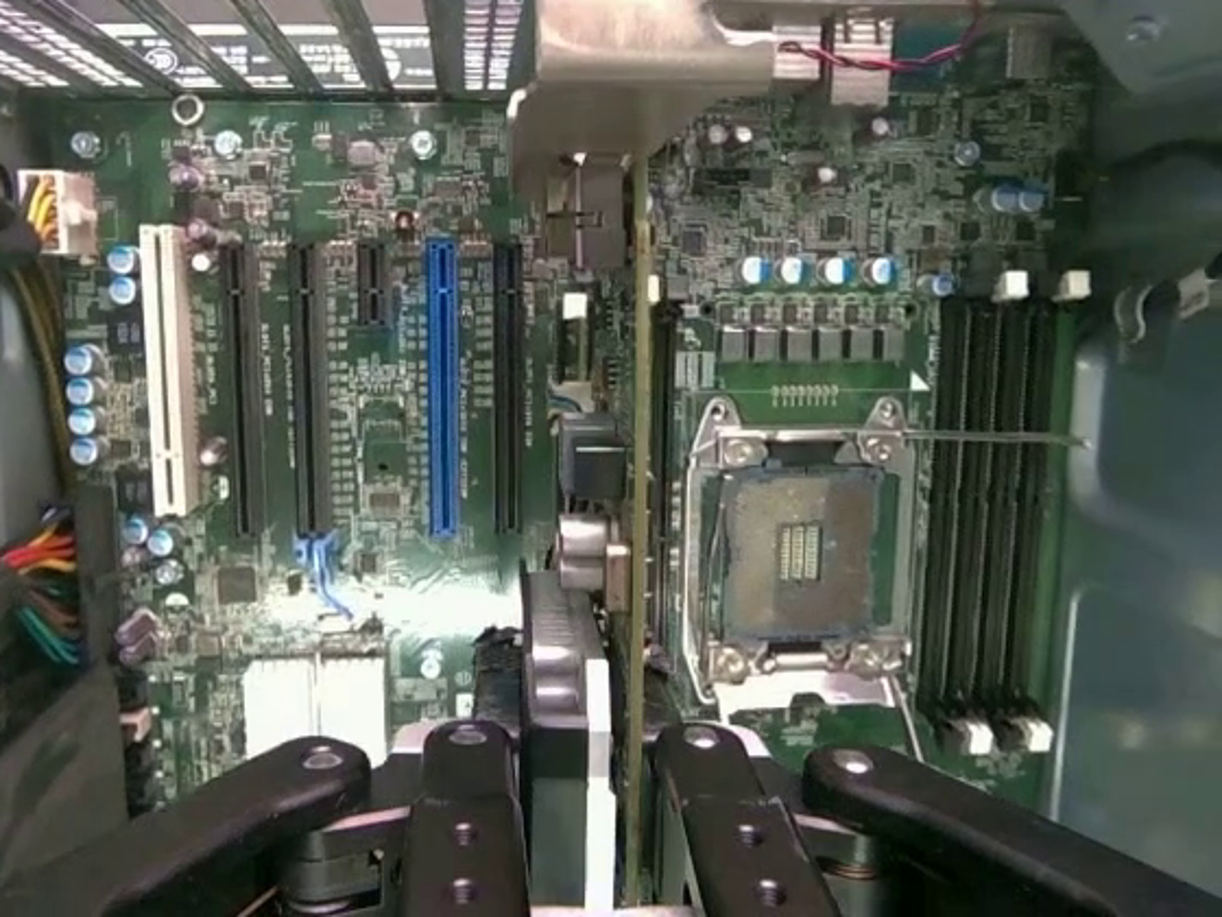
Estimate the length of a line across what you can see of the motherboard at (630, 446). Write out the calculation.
True size ≈ 31.0 cm
Edge pixels: (86, 474), (1053, 426)
Apparent size = √((1053 − 86)² + (474 − 426)²) = 968 px
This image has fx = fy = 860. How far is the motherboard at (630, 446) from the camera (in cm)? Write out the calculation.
Distance = focal length × true size ÷ apparent size = 860 × 31.0 ÷ 968 = 27.5 cm
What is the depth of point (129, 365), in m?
0.261
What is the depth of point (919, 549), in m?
0.285
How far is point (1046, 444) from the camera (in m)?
0.282
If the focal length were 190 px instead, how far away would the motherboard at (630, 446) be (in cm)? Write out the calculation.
Distance = focal length × true size ÷ apparent size = 190 × 31.0 ÷ 968 = 6.1 cm
